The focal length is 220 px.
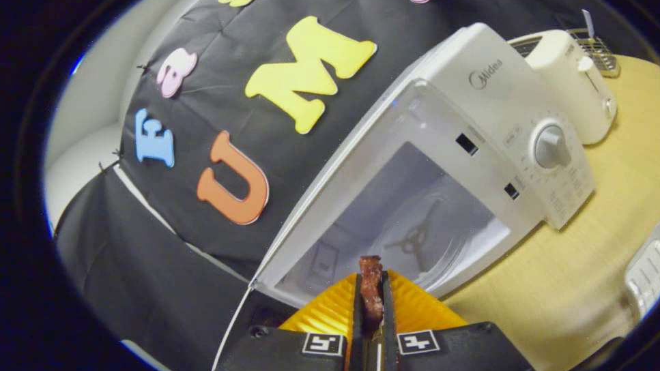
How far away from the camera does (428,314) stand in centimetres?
7.6

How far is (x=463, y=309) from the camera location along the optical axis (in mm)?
204

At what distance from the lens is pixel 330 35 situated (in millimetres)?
514

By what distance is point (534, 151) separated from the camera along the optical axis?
0.12m

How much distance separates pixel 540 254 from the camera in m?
0.15

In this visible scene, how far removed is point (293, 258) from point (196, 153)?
74.6cm

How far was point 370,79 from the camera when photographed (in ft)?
1.76

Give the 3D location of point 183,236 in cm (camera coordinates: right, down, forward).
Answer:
(-75.6, 28.0, 90.4)

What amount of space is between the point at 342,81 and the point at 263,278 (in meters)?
0.58

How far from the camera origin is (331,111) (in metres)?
0.60

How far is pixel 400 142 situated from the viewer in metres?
0.15

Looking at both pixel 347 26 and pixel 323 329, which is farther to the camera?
pixel 347 26

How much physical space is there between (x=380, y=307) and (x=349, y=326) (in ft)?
0.09

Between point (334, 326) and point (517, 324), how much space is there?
0.23 meters

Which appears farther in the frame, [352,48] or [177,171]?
[177,171]

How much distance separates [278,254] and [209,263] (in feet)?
2.65

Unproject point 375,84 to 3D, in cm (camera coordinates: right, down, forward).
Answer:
(11.5, -32.0, 53.8)

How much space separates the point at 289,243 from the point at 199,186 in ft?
2.50

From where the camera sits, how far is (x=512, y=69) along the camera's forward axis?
0.09 meters

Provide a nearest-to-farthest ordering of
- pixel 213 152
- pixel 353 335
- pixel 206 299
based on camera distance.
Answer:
pixel 353 335 → pixel 206 299 → pixel 213 152

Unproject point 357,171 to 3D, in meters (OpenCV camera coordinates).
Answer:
(0.021, -0.012, 0.161)

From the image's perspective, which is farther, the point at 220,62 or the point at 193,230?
the point at 193,230

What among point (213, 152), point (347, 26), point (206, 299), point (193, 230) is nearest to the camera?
point (347, 26)
